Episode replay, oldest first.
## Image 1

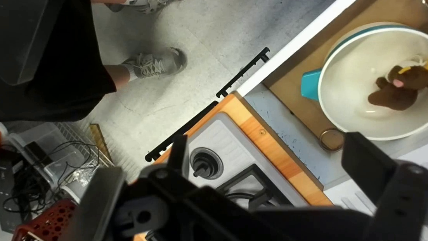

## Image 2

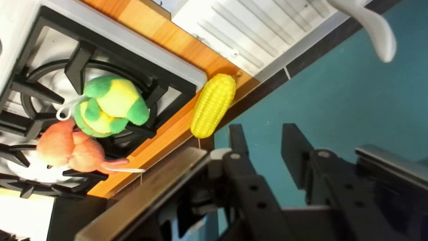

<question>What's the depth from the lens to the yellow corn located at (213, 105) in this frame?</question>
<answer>Around 0.293 m.</answer>
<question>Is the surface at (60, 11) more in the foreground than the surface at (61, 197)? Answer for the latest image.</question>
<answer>yes</answer>
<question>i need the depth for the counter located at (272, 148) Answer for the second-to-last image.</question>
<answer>Roughly 0.352 m.</answer>
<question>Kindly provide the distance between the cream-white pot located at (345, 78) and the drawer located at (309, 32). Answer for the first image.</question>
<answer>Straight line: 0.096 m.</answer>
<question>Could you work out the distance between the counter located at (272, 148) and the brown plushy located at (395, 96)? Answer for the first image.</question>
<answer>Around 0.152 m.</answer>
